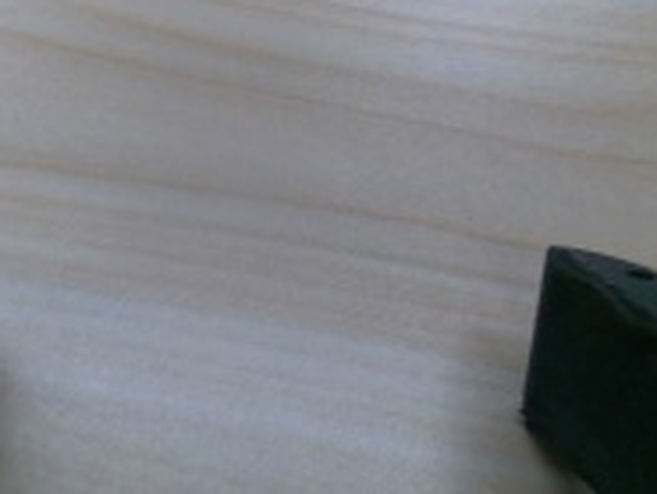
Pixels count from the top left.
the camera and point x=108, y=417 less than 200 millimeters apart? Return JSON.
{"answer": true}
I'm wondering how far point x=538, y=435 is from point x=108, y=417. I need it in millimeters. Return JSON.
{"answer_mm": 59}
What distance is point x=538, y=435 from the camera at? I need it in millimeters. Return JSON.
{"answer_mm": 112}
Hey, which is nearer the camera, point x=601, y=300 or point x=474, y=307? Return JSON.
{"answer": "point x=601, y=300"}
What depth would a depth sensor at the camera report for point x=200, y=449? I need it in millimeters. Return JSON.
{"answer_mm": 102}
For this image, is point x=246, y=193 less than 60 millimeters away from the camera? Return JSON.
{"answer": false}
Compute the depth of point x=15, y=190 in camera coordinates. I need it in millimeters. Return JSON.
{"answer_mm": 116}
